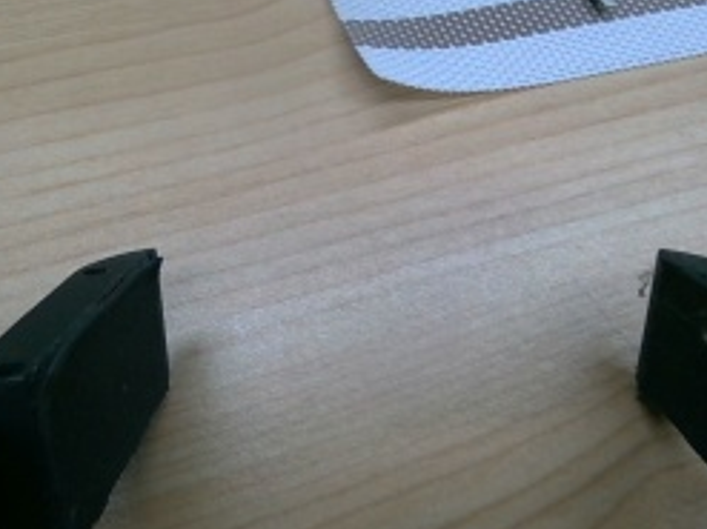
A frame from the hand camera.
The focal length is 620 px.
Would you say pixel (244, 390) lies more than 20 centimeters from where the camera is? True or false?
False
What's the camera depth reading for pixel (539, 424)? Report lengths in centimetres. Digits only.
10.3
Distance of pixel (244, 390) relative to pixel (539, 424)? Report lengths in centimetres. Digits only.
4.9
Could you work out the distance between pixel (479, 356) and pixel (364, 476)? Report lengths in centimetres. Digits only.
2.8
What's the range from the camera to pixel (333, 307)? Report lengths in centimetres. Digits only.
11.1
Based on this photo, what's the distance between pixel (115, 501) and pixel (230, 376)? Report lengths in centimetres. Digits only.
2.6
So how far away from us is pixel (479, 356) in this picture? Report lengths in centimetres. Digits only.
10.8
